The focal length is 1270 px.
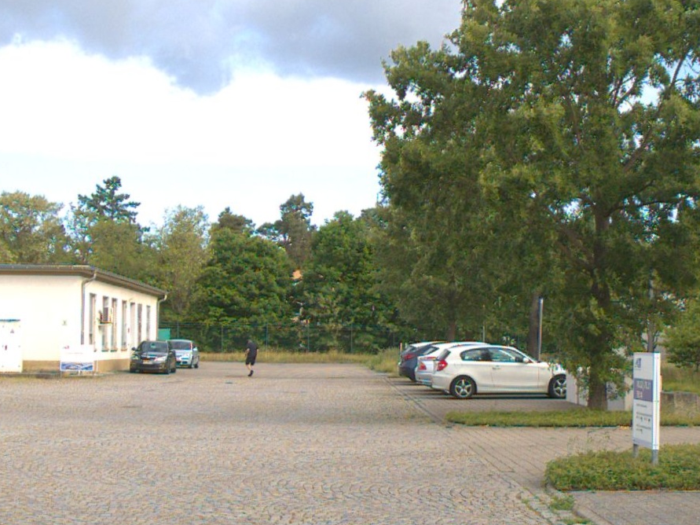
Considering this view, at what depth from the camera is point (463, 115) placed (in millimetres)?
23276

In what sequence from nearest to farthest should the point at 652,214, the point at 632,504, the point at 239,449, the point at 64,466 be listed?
the point at 632,504 → the point at 64,466 → the point at 239,449 → the point at 652,214

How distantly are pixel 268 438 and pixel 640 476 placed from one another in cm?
817

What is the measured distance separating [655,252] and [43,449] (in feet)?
38.3

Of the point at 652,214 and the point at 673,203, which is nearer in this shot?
the point at 673,203

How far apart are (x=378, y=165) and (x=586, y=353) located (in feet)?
18.4

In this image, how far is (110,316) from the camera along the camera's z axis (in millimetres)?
55693

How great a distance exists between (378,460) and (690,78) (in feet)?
36.7

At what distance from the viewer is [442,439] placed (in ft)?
63.9

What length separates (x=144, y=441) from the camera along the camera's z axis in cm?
1889

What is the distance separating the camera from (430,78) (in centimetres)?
2433

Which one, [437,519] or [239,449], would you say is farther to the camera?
[239,449]

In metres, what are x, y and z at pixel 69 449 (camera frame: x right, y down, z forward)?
(-3.94, 2.50, 17.76)

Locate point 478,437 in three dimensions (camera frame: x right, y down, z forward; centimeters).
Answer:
(202, 264, 1996)

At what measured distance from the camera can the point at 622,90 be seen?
2546 cm

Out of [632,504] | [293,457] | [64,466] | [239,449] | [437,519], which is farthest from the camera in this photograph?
[239,449]

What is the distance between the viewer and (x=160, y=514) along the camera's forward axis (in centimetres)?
1118

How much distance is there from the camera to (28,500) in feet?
40.0

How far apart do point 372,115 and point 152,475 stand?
11.4 m

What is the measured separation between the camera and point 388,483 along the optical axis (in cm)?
1348

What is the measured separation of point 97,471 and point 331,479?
2.86 m

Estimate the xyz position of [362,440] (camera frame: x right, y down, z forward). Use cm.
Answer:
(19, 261, 1942)

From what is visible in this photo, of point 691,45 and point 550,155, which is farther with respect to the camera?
point 550,155
